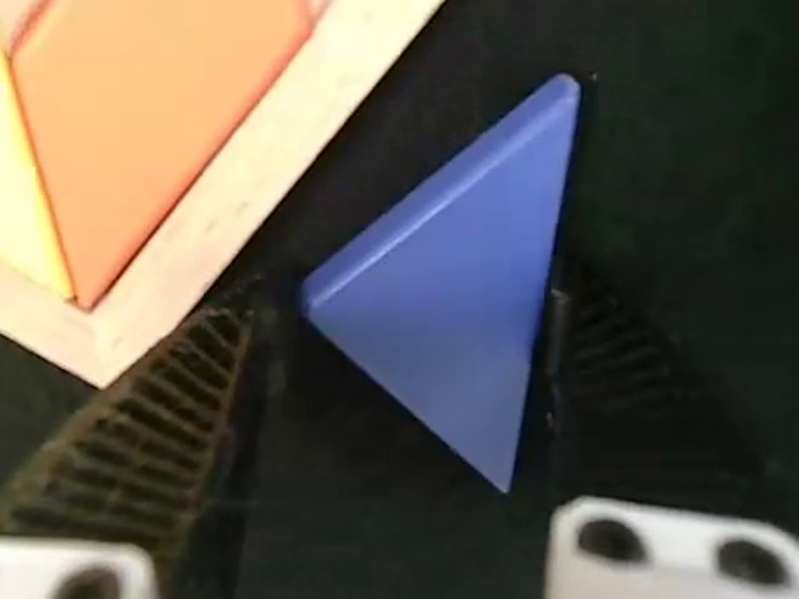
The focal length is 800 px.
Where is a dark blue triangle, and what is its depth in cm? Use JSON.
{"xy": [459, 283], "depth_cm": 11.4}
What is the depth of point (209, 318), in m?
0.111
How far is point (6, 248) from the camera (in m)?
0.111
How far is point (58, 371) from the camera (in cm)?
12.4
